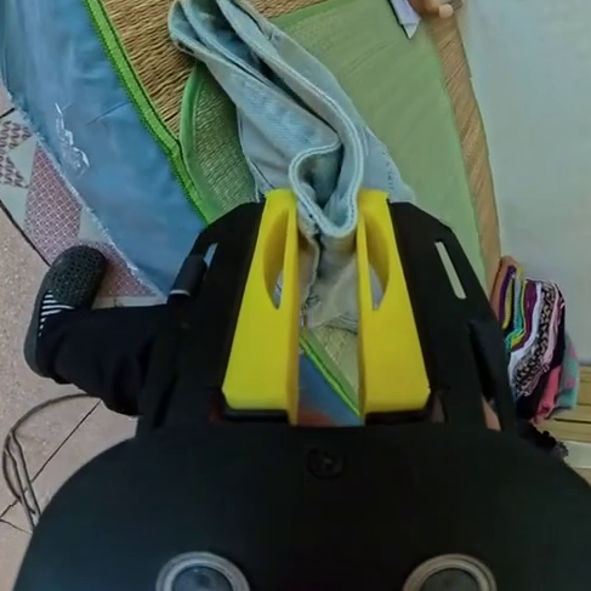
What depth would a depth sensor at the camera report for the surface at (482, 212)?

1054 millimeters

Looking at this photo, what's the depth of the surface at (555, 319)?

1169 millimeters

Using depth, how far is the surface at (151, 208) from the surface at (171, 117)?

93 millimeters

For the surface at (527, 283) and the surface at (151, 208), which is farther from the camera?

The surface at (527, 283)

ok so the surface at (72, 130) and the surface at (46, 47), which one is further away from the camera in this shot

The surface at (72, 130)

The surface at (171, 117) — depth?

250 millimeters

